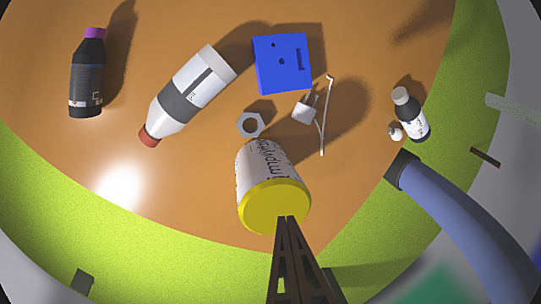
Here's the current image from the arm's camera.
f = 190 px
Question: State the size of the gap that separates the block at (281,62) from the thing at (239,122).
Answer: 0.02 meters

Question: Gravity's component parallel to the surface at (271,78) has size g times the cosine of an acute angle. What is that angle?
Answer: 90 degrees

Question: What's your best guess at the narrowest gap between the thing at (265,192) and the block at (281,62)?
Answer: 0.06 meters

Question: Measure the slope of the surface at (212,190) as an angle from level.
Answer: 0 degrees

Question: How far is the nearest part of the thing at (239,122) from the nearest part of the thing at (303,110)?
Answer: 0.04 meters

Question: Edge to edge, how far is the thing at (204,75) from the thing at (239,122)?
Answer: 0.04 meters

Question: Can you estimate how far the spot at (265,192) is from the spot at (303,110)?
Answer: 0.12 meters

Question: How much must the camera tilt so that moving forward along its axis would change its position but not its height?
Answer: 64 degrees

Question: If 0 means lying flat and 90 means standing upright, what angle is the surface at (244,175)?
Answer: 90 degrees

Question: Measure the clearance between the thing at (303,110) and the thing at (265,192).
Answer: 0.04 meters

